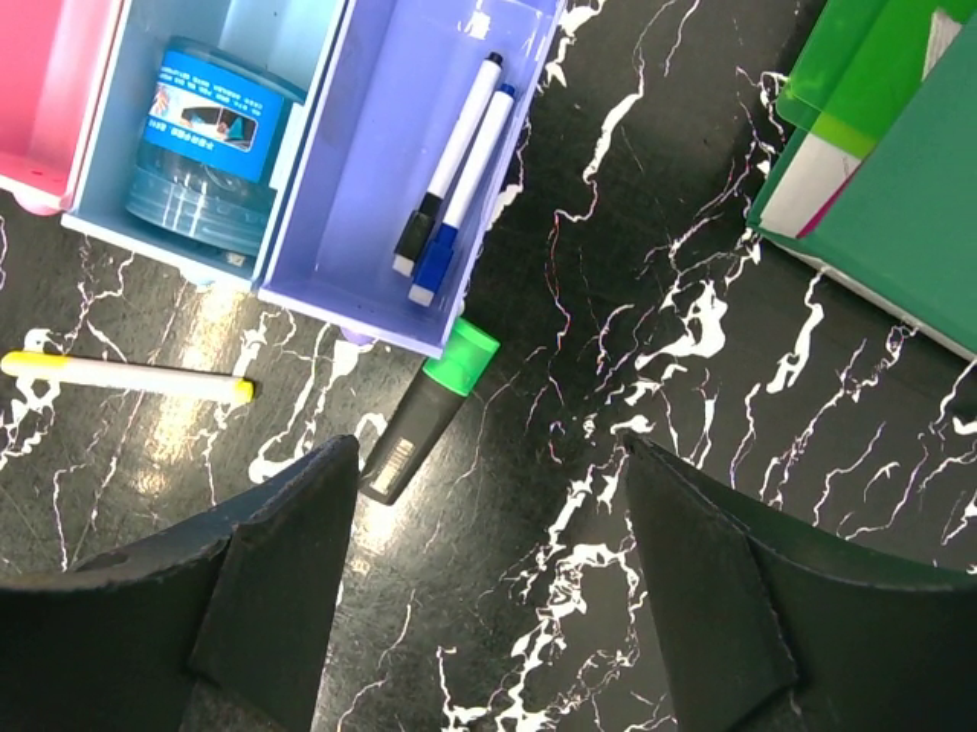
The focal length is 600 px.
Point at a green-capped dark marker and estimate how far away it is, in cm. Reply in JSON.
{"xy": [425, 415], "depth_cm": 30.4}
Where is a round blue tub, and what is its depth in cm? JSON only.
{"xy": [206, 145], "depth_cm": 22.7}
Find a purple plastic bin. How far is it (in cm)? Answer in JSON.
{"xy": [367, 122], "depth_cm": 28.8}
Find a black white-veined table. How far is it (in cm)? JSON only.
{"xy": [690, 418], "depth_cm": 32.4}
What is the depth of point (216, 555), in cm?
7.8
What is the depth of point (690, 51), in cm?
29.1
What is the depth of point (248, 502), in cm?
10.1
